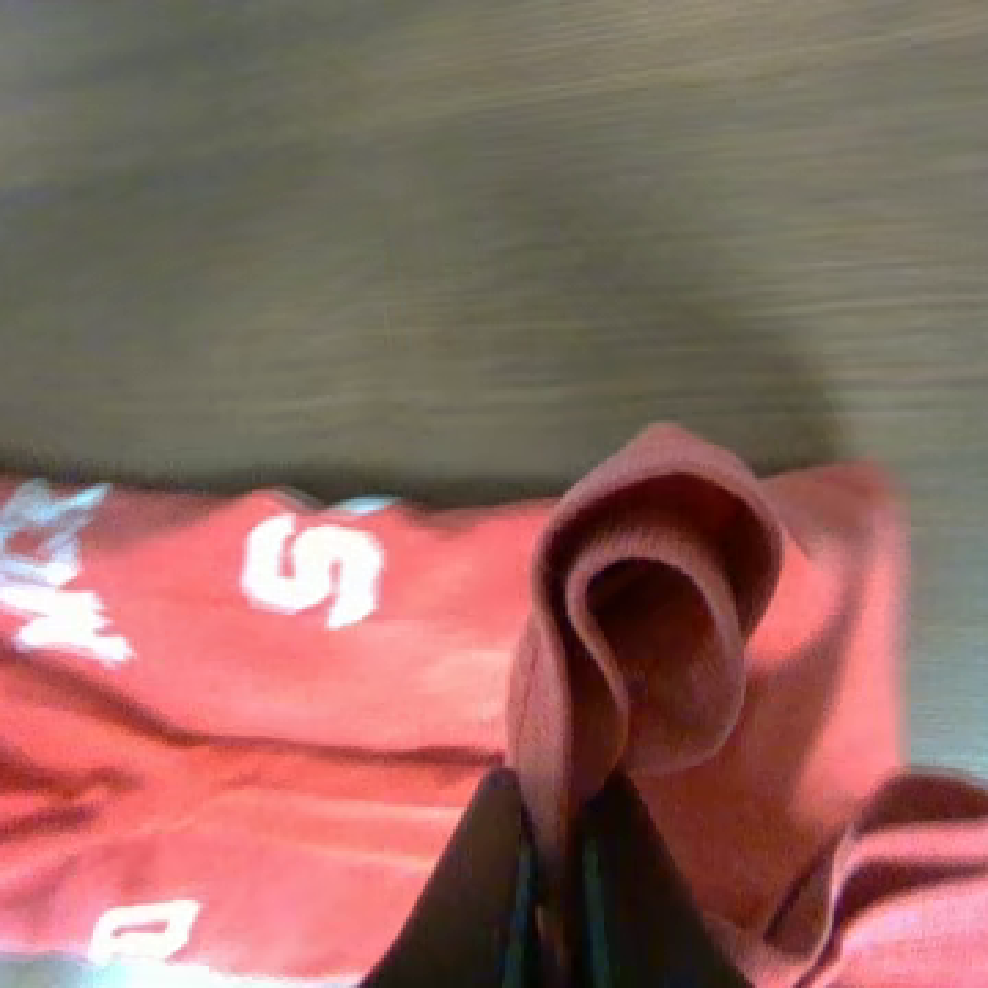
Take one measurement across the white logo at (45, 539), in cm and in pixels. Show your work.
Real size ≈ 6.5 cm
Endpoints: (37, 480), (60, 646)
Apparent size = √((60 − 37)² + (646 − 480)²) = 168 px
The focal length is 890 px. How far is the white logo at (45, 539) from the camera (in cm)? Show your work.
Distance = focal length × real size / apparent size = 890 × 6.5 / 168 = 34.4 cm
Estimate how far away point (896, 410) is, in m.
0.26
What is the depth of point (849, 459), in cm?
26.3
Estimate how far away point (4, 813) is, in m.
0.34
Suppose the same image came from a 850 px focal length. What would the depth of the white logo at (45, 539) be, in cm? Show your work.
Distance = focal length × real size / apparent size = 850 × 6.5 / 168 = 32.9 cm
